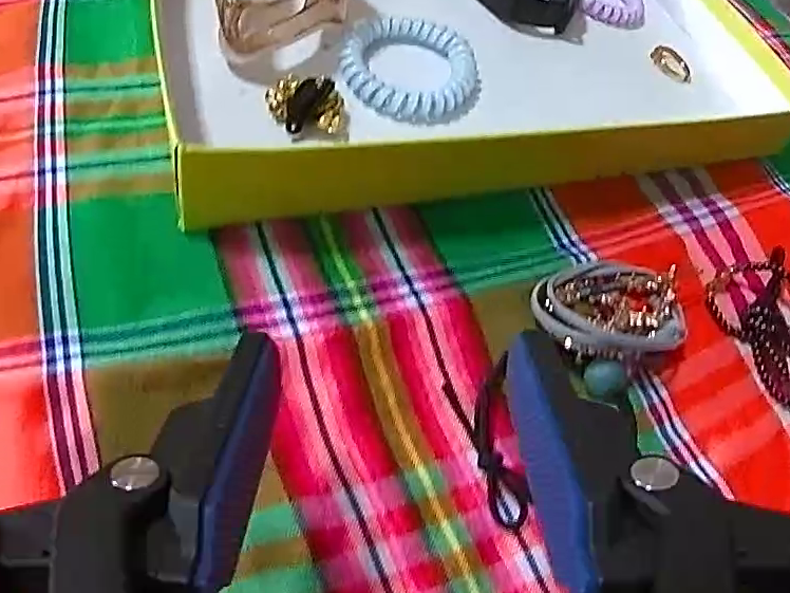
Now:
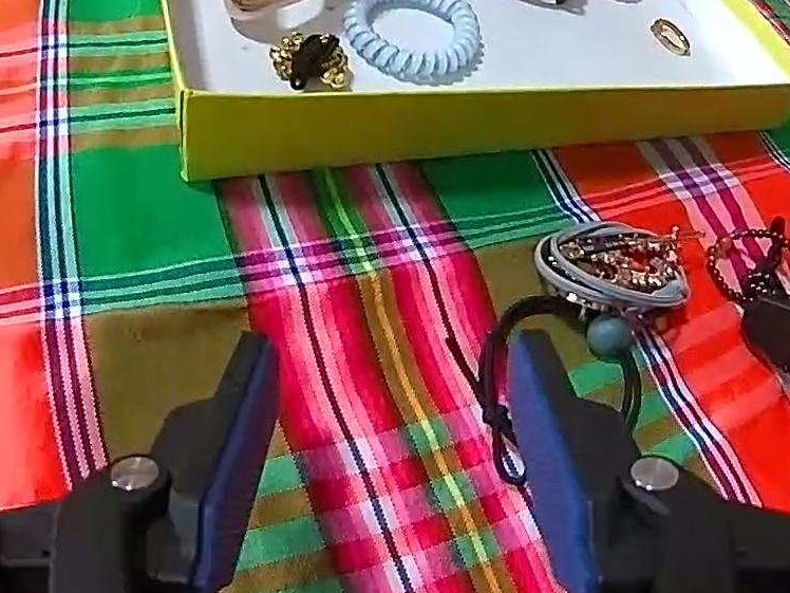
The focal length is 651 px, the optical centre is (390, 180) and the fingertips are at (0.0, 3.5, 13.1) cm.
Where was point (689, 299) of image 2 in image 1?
[686, 338]
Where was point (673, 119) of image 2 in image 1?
[672, 152]
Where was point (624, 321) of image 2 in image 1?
[621, 364]
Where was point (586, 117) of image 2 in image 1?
[584, 154]
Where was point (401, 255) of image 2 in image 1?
[398, 302]
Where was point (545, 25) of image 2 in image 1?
[544, 58]
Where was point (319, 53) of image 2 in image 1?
[314, 97]
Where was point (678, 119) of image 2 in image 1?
[678, 151]
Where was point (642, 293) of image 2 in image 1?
[638, 337]
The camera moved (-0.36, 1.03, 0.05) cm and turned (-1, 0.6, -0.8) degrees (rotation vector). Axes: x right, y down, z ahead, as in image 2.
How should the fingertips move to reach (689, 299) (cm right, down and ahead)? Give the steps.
In image 1: (686, 338)
Lens distortion: too large to triangulate
Estimated depth ≈ 20.2 cm
Right of the camera ≈ 10.2 cm
Down from the camera ≈ 4.0 cm
Offset = (right, down, depth) - fingertips = (10.2, 4.0, 20.2) - (0.0, 3.5, 13.1) = (10.2, 0.5, 7.1) cm
Between the fingers? no
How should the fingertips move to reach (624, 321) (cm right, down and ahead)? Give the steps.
In image 1: (621, 364)
Lens distortion: too large to triangulate
Estimated depth ≈ 17.7 cm
Right of the camera ≈ 6.8 cm
Down from the camera ≈ 4.1 cm
Offset = (right, down, depth) - fingertips = (6.8, 4.1, 17.7) - (0.0, 3.5, 13.1) = (6.8, 0.6, 4.6) cm
Between the fingers? no
